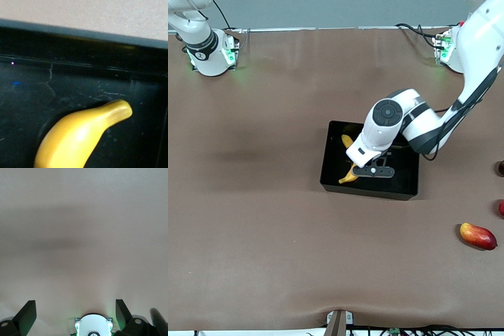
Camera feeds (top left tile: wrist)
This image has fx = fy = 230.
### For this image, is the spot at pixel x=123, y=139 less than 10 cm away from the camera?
No.

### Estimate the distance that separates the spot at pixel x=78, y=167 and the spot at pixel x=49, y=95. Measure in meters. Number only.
0.067

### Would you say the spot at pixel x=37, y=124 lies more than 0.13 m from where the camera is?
Yes.

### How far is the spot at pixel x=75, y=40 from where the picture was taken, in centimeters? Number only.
12.0

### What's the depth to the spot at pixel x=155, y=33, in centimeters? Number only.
22.7

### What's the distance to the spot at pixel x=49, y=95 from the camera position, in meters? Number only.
0.204

